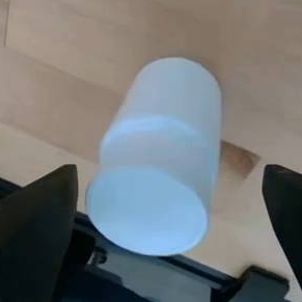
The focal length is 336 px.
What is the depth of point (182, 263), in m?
0.223
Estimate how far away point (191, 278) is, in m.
0.222
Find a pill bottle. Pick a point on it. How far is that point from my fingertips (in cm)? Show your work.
Where the fingertips would meet: pixel (168, 177), depth ≈ 10.9 cm
Pill bottle: pixel (154, 162), depth ≈ 9.0 cm
Ahead = object depth − fingertip depth = 9.0 − 10.9 = -1.9 cm
Right of the fingertips ≈ -0.6 cm
Down from the fingertips ≈ -0.7 cm
Total distance = √(ahead² + right² + down²) = √((-1.9)² + (-0.6)² + (-0.7)²) = 2.1 cm
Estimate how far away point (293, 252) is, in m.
0.089
